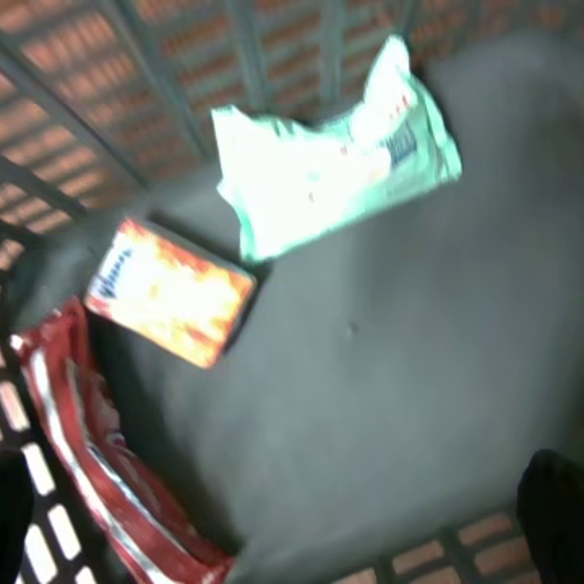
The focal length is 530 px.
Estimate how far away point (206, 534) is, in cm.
29.2
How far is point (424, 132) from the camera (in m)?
0.260
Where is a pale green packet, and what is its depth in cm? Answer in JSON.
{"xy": [309, 177], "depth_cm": 25.7}
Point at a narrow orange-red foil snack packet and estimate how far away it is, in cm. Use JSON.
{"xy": [164, 291], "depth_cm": 27.0}
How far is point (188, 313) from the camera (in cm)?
26.9
